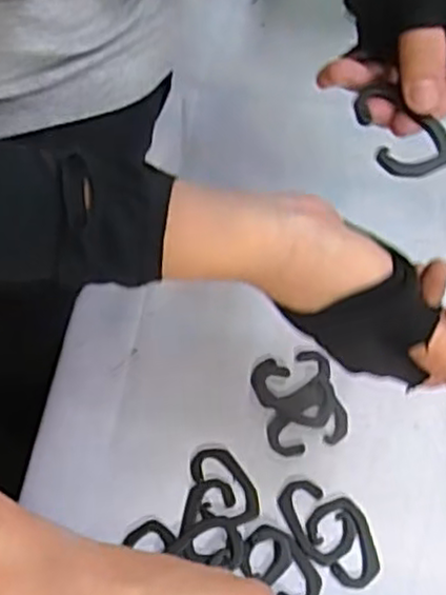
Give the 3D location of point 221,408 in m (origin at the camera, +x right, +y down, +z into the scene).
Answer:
(-0.001, 0.074, 0.483)

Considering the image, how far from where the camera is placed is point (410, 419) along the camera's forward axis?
47.6 centimetres

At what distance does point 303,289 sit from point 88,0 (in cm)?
20.6

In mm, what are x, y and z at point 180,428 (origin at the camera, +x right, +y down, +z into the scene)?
(-28, 86, 476)

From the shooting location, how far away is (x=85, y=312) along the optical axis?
51.8 centimetres

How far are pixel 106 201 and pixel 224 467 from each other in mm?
206

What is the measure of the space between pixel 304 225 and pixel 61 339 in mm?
243

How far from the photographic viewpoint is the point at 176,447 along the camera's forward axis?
47.0cm

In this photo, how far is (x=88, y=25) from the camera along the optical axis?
1.385ft

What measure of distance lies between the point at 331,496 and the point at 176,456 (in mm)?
101

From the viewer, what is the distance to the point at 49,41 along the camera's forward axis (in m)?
0.402

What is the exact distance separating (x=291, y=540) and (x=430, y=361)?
161 mm

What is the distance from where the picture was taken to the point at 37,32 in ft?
1.287

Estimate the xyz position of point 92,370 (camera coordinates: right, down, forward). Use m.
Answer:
(-0.089, 0.050, 0.498)

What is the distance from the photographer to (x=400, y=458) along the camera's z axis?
18.25 inches

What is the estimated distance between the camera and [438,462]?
0.463m

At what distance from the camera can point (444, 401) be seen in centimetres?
48.4

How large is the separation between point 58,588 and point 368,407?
32.3cm
